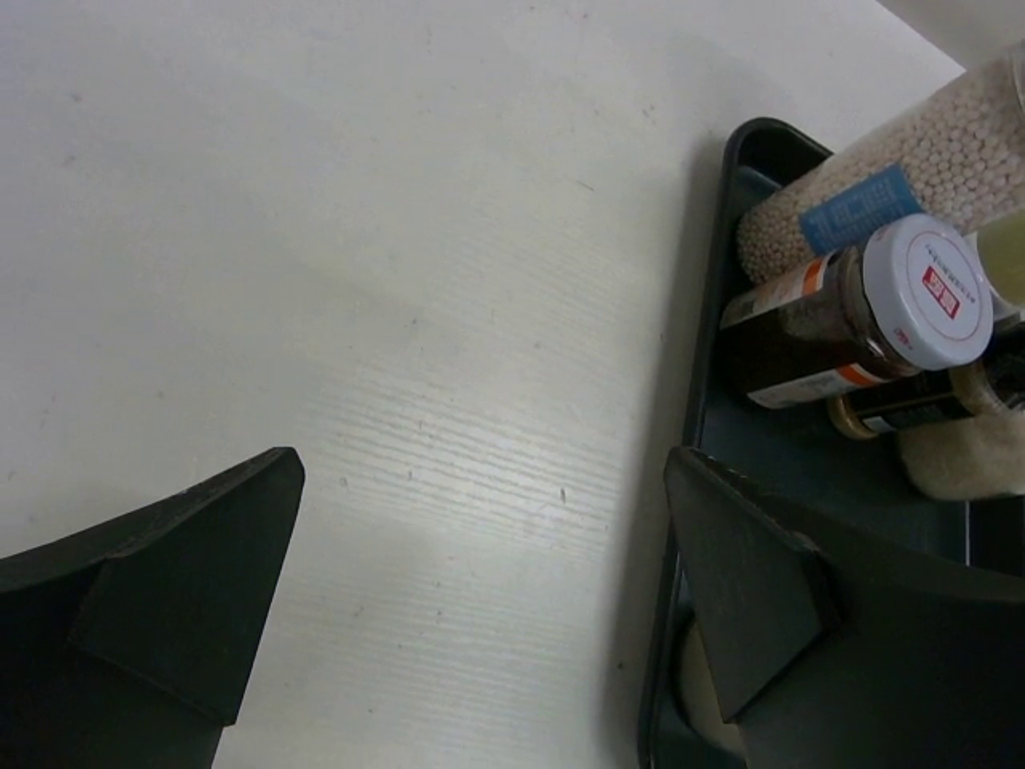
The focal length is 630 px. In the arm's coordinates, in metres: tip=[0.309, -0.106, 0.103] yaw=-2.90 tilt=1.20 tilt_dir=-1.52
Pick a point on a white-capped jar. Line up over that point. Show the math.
White-capped jar: pixel (937, 289)
Going straight down, the gripper lands at: (379, 501)
Error right in the picture ≈ 0.185 m
Error up in the picture ≈ 0.077 m
Picture right, in the arm's axes = (cos(yaw), sin(yaw)) = (cos(-2.90), sin(-2.90)) = (-0.971, -0.239)
Picture up, in the arm's axes = (-sin(yaw), cos(yaw)) = (0.239, -0.971)
Move = error right × picture right + error up × picture up = 0.185 × (-0.971, -0.239) + 0.077 × (0.239, -0.971) = (-0.161, -0.119) m
Goal = tip + move = (0.309, -0.106) + (-0.161, -0.119) = (0.148, -0.225) m
Distance to move = √((-0.161)² + (-0.119)²) = 0.200 m
Lined up to begin with (within 0.02 m)? 0.200 ≥ 0.02, so no
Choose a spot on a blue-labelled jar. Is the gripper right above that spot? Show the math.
Blue-labelled jar: pixel (873, 194)
Going straight down, the gripper lands at: (379, 501)
Error right in the picture ≈ 0.180 m
Error up in the picture ≈ 0.126 m
Picture right, in the arm's axes = (cos(yaw), sin(yaw)) = (cos(-2.90), sin(-2.90)) = (-0.971, -0.239)
Picture up, in the arm's axes = (-sin(yaw), cos(yaw)) = (0.239, -0.971)
Move = error right × picture right + error up × picture up = 0.180 × (-0.971, -0.239) + 0.126 × (0.239, -0.971) = (-0.145, -0.165) m
Goal = tip + move = (0.309, -0.106) + (-0.145, -0.165) = (0.164, -0.271) m
Distance to move = √((-0.145)² + (-0.165)²) = 0.220 m
Lined up (within 0.02 m)? 0.220 ≥ 0.02, so no
